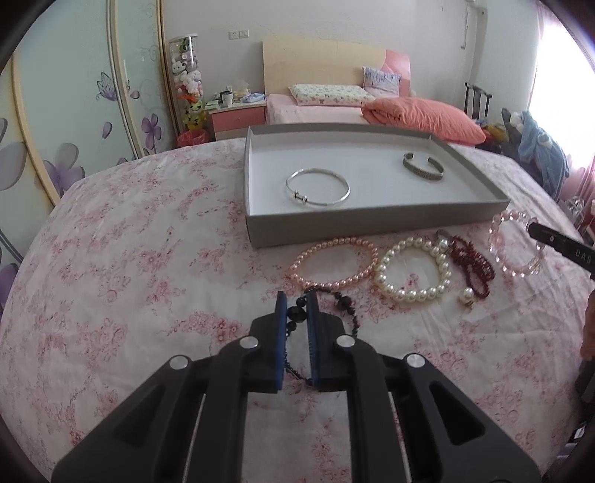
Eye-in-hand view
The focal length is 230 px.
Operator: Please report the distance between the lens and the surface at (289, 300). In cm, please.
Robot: The surface at (289, 300) sits about 15.6 centimeters away.
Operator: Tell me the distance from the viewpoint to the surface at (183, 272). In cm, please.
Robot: Approximately 16.9 centimeters.
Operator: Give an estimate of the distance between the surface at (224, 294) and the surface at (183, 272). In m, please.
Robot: Close to 0.044 meters.
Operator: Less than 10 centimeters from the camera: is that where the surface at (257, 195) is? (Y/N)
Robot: N
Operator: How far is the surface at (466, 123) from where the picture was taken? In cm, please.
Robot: That's 95.9 centimeters.
